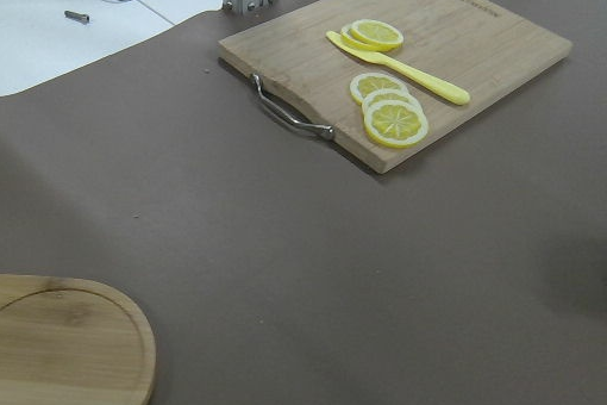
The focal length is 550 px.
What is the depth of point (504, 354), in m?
0.39
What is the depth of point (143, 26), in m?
0.83
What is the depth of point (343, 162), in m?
0.50
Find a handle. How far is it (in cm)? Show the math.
Position in the image: (444, 89)
Edges: (383, 58), (468, 101)
Span in the image = √((468 - 383)² + (101 - 58)²) = 95 px
True span ≈ 9.8 cm
Distance = focal length × true span / span in the image = 550 × 9.8 / 95 = 56.7 cm
